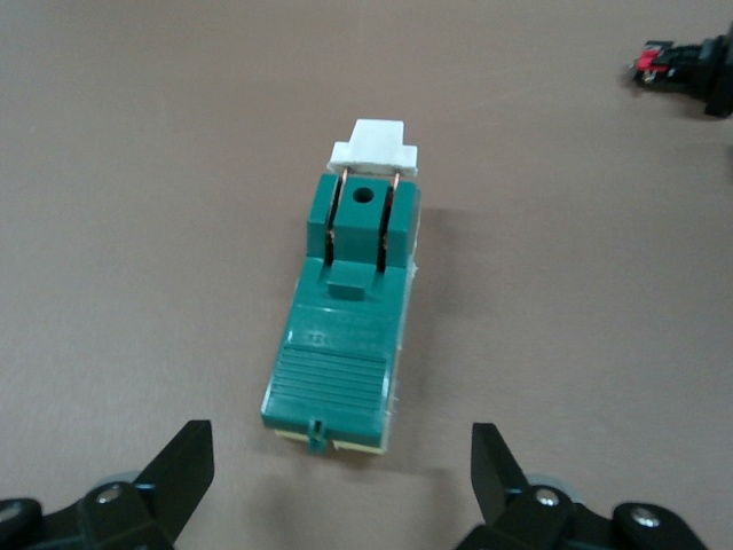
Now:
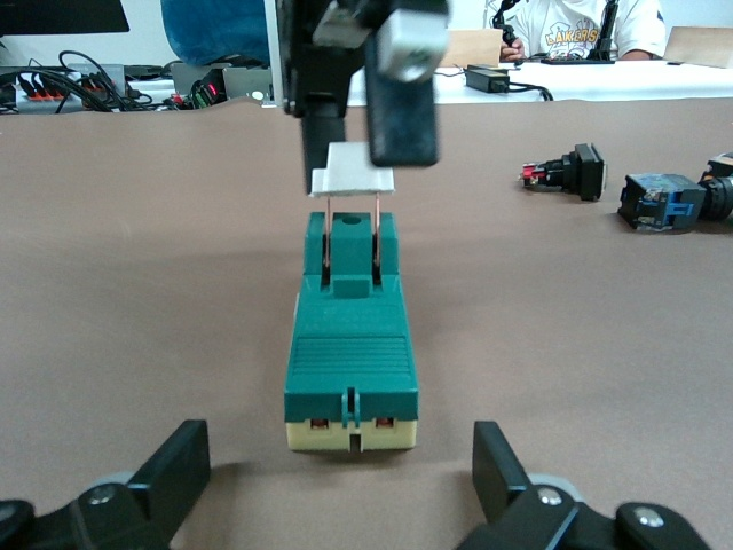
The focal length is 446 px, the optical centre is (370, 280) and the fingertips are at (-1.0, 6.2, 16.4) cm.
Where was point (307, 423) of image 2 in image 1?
[284, 431]
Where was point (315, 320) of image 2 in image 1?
[304, 325]
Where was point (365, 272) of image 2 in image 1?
[370, 260]
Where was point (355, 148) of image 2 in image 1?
[382, 125]
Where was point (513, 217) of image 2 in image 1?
[600, 136]
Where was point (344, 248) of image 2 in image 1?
[348, 234]
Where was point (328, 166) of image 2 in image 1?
[350, 140]
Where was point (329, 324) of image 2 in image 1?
[316, 334]
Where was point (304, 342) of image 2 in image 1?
[288, 353]
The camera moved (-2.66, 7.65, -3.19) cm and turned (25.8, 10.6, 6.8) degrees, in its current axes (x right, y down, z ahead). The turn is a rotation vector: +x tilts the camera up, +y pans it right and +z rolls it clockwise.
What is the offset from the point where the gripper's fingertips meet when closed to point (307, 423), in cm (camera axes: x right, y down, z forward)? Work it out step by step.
In image 1: (284, 431)
Lens distortion: small
With the camera's turn undone = (284, 431) rotated by (-25.8, -10.6, -6.8) degrees = (188, 762)
Disparity in y = 762 - 423 = 339 px
Pixels from centre = 762 - 280 = 482 px
Depth = (focal length × move down - pixels from centre × move ahead) / disparity = (446 × 7.65 - 482 × (-3.19)) / 339 = (3411.9 - (-1537.58)) / 339 = 4949.48 / 339 = 14.6 cm
Right of the camera = (x - centre x) × depth / focal length = (307 - 370) × 14.6 / 446 = -2.1 cm
Down from the camera = (y - centre y) × depth / focal length = (423 - 280) × 14.6 / 446 = 4.7 cm
Offset = (right, down, depth) - fingertips = (-2.1, 4.7, 14.6) - (-1.0, 6.2, 16.4) = (-1.1, -1.5, -1.8) cm
Between the fingers? maybe
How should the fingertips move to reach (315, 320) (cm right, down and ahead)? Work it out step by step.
In image 1: (304, 325)
Lens distortion: small
With the camera's turn undone = (304, 325) rotated by (-25.8, -10.6, -6.8) degrees = (216, 579)
Disparity in y = 579 - 320 = 259 px
Pixels from centre = 579 - 280 = 299 px
Depth = (focal length × move down - pixels from centre × move ahead) / disparity = (446 × 7.65 - 299 × (-3.19)) / 259 = (3411.9 - (-953.81)) / 259 = 4365.71 / 259 = 16.9 cm
Right of the camera = (x - centre x) × depth / focal length = (315 - 370) × 16.9 / 446 = -2.1 cm
Down from the camera = (y - centre y) × depth / focal length = (320 - 280) × 16.9 / 446 = 1.5 cm
Offset = (right, down, depth) - fingertips = (-2.1, 1.5, 16.9) - (-1.0, 6.2, 16.4) = (-1.1, -4.7, 0.5) cm
Between the fingers? no
